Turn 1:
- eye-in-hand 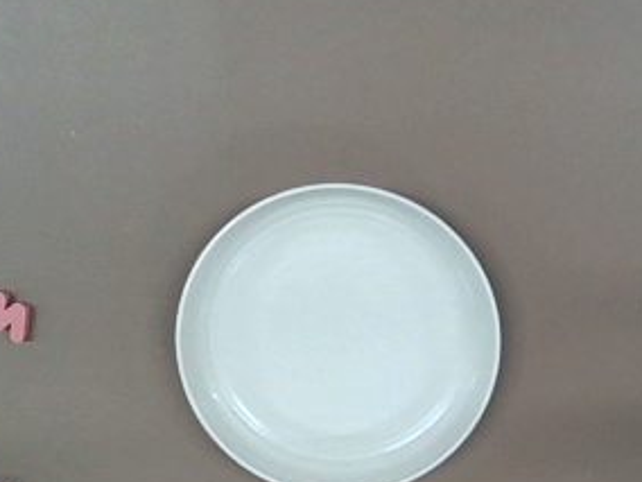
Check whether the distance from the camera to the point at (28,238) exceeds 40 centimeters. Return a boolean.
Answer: true
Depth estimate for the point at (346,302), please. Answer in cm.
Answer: 55.0 centimeters
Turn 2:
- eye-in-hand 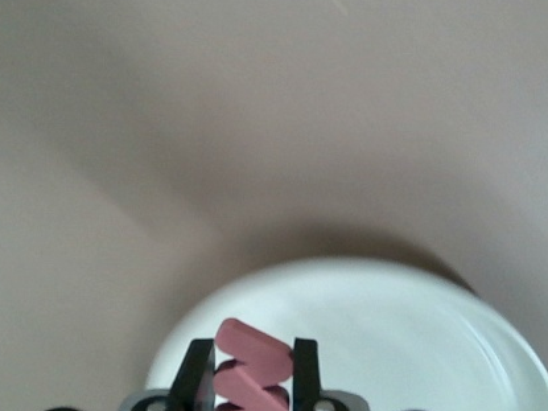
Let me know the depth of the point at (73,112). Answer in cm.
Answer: 23.3 centimeters
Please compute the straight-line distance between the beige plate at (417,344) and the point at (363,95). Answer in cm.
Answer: 12.0 centimeters
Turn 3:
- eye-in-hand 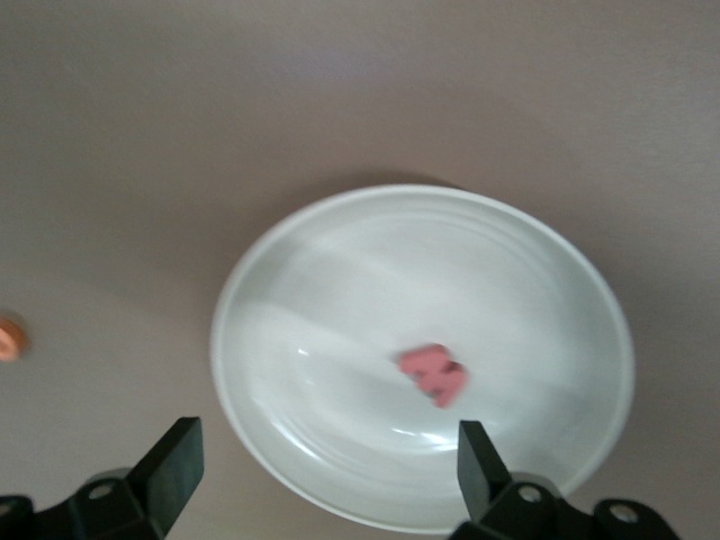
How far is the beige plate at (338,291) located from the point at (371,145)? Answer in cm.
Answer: 7.2 centimeters
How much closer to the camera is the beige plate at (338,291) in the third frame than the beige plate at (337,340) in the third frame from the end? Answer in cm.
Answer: 33.5 centimeters
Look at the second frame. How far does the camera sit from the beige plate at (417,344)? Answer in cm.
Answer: 24.4 centimeters
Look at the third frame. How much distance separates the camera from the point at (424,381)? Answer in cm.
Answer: 22.7 centimeters
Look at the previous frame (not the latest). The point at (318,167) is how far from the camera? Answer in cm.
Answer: 22.7 centimeters
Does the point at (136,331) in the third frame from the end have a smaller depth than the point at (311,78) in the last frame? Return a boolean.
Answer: false
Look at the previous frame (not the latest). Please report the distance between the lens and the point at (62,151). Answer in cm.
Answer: 23.9 centimeters
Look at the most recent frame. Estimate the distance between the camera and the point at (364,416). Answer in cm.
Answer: 24.6 centimeters
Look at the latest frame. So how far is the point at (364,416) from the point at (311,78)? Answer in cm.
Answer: 17.8 centimeters
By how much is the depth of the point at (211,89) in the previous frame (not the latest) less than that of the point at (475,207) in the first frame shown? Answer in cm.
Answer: 31.8 centimeters
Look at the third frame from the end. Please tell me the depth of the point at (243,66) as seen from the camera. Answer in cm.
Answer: 54.0 centimeters
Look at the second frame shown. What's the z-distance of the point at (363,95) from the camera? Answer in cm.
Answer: 21.5 centimeters
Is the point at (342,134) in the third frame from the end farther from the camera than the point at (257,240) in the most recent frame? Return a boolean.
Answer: true
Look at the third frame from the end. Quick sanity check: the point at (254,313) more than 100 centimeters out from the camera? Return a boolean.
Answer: false
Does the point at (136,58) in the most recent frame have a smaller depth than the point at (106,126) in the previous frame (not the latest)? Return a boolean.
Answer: true
